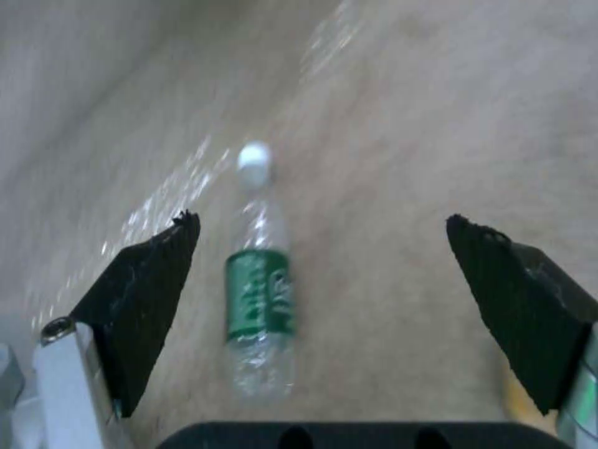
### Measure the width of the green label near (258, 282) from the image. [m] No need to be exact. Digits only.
0.05

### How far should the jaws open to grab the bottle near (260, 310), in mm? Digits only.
54

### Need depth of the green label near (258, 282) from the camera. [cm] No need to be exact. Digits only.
25

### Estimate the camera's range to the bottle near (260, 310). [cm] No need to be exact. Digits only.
24

